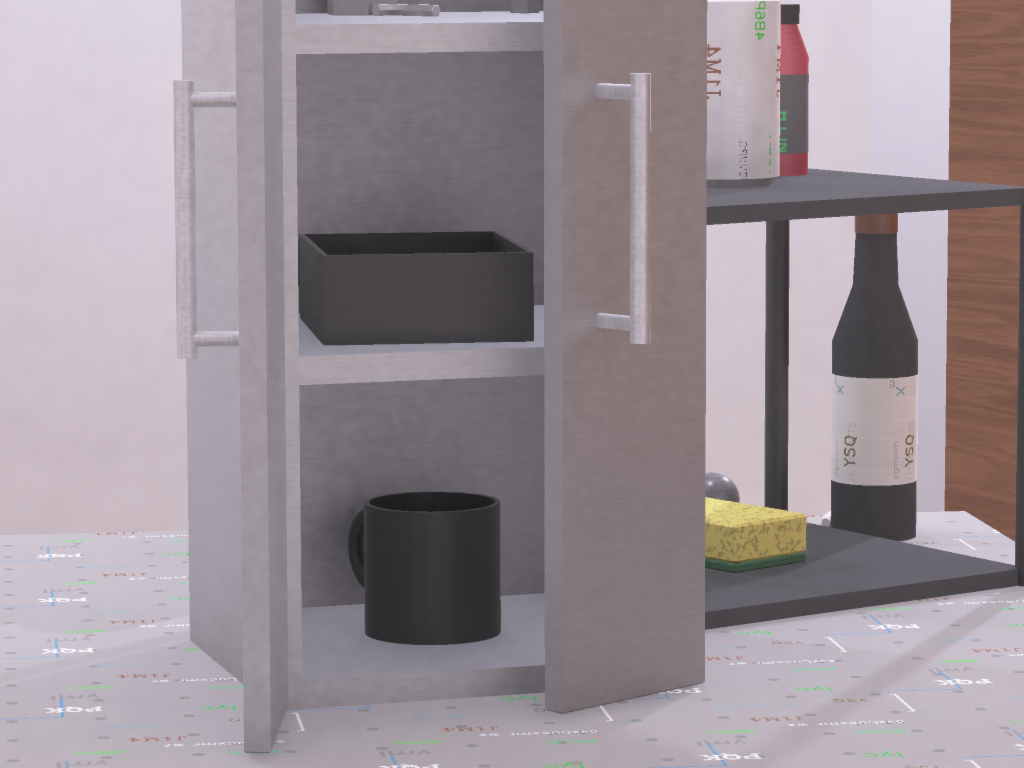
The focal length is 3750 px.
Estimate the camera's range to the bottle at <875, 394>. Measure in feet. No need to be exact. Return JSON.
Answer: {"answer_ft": 9}
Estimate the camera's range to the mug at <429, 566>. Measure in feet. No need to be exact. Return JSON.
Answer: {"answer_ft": 7}
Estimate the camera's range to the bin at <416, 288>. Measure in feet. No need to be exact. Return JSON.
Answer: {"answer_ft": 7}
